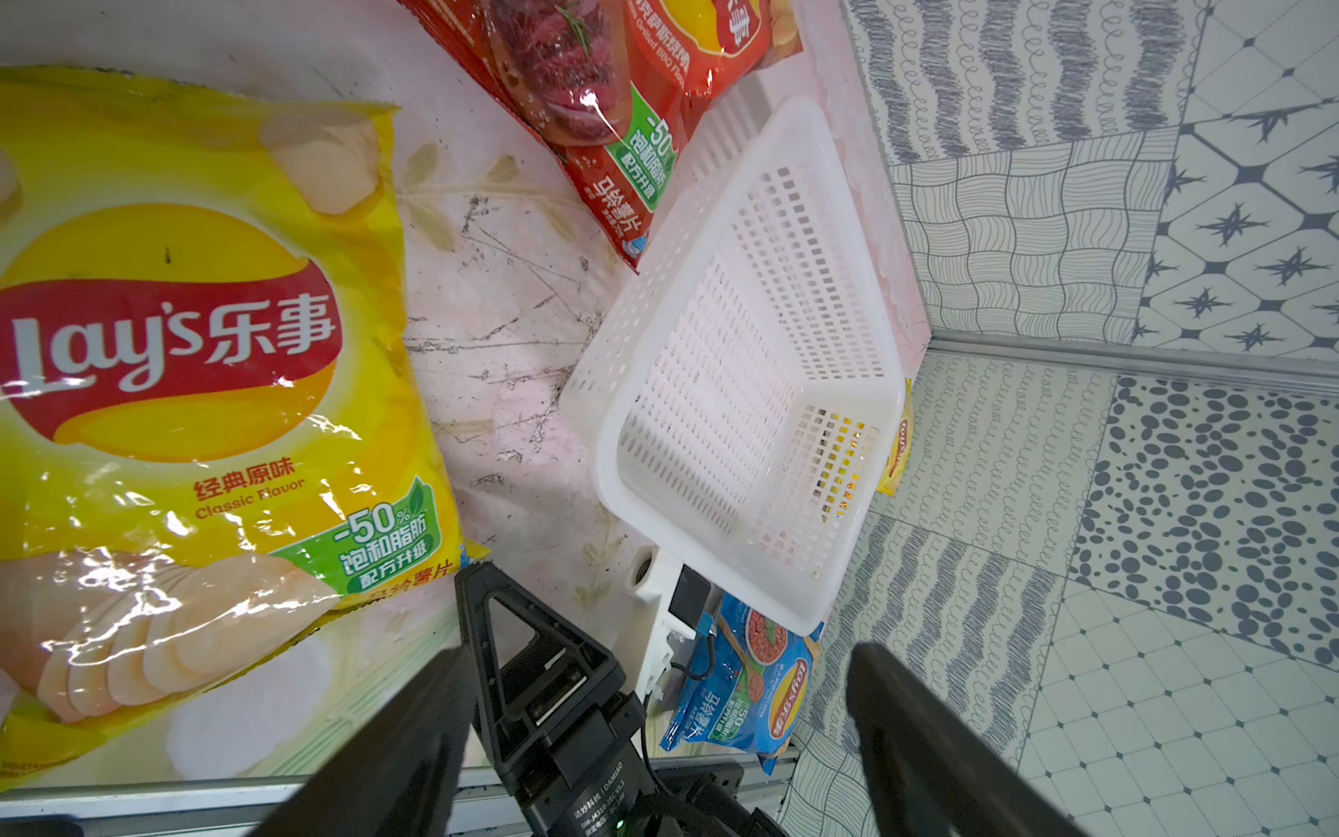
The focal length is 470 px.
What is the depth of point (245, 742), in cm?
23.1
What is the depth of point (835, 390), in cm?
51.9
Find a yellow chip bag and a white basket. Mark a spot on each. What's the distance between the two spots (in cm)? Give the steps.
Yellow chip bag: pixel (225, 489), depth ≈ 15.9 cm
White basket: pixel (736, 388), depth ≈ 45.5 cm
Gap in the image plane ≈ 22.5 cm
Depth gap = 45.5 − 15.9 = 29.6 cm
Total distance = √(gap in the image plane² + depth gap²) = √(22.5² + 29.6²) = 37.2 cm
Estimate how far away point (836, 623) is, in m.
0.821
